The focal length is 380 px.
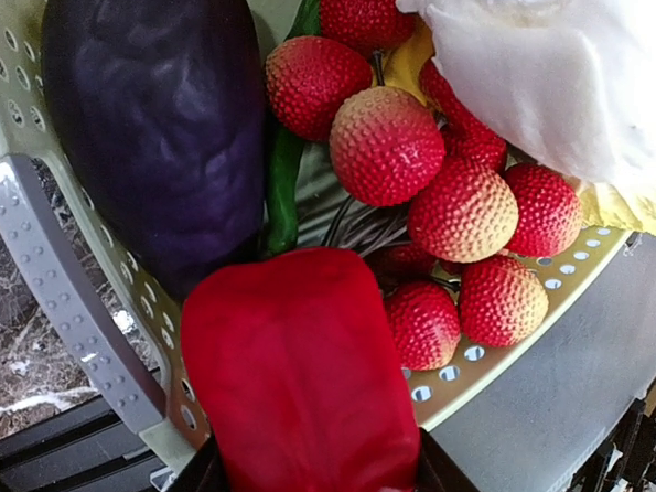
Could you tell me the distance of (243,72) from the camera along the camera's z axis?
0.325 ft

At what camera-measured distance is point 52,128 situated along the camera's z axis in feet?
0.306

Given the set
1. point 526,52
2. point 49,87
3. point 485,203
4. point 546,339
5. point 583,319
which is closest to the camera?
point 526,52

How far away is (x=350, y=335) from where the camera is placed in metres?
0.092

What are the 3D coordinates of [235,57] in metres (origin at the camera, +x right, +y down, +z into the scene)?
(-0.026, -0.053, 0.095)

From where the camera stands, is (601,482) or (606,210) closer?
(606,210)

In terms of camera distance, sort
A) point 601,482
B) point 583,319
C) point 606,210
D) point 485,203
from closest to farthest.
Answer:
1. point 485,203
2. point 606,210
3. point 583,319
4. point 601,482

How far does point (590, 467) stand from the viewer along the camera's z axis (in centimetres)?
45.9

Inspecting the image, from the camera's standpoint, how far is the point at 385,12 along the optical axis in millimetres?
112

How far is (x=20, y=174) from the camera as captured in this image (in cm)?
6.5

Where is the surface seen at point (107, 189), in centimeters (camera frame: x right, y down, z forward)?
(-6.4, -1.7, 9.7)

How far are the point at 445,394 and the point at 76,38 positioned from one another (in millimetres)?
171

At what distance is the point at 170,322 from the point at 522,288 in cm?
14.0

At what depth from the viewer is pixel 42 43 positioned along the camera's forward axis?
76 millimetres

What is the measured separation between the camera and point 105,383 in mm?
80

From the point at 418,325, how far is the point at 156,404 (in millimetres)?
94

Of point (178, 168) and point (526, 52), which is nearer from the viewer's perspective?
point (526, 52)

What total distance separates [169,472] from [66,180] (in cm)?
16.9

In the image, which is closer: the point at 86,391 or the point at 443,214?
the point at 443,214

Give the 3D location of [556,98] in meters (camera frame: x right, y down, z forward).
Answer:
(0.035, -0.022, 0.048)

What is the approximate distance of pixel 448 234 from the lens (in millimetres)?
119

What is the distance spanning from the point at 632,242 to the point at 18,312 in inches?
21.31
